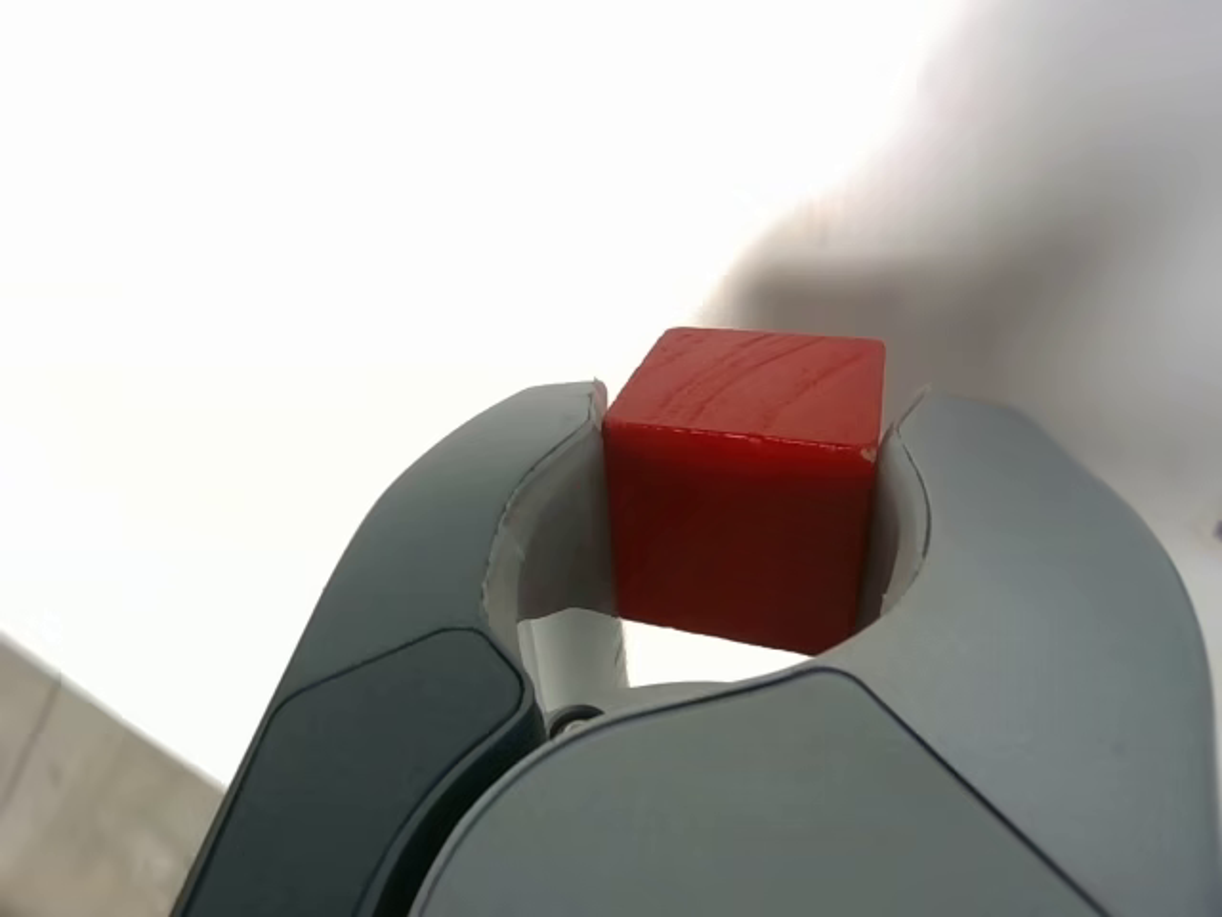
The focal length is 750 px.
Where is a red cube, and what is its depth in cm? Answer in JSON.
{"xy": [745, 488], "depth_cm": 10.5}
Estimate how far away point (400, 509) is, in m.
0.09
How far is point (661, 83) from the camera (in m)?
0.18
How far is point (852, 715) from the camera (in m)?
0.06
